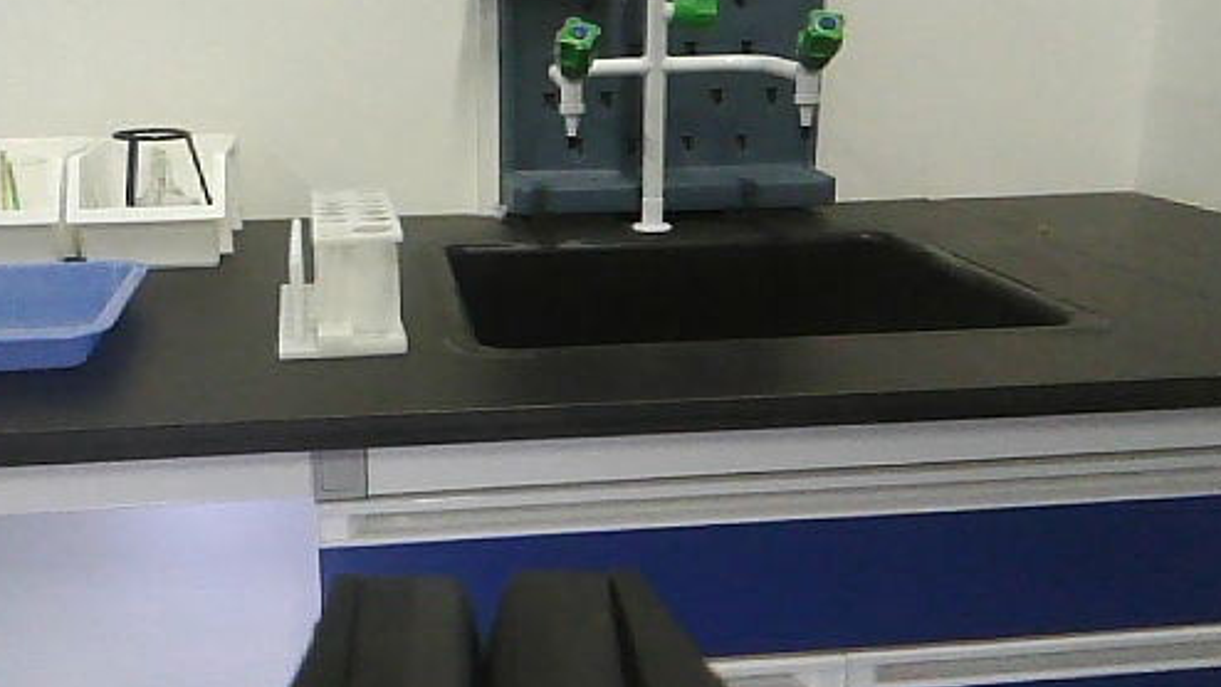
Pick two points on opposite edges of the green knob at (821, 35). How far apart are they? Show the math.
Real size: about 5.4 cm
Edges: (808, 67), (832, 13)
Size in the image = sqrt((832 - 808)^2 + (67 - 13)^2) = 59 px
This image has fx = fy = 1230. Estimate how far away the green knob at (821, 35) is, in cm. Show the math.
Depth = focal length * real size / size in the image = 1230 * 5.4 / 59 = 112.6 cm
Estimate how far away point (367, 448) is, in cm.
83.9
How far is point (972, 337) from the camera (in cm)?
96.9
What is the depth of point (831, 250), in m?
1.361
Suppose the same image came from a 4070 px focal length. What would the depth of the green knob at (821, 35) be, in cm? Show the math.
Depth = focal length * real size / size in the image = 4070 * 5.4 / 59 = 372.5 cm
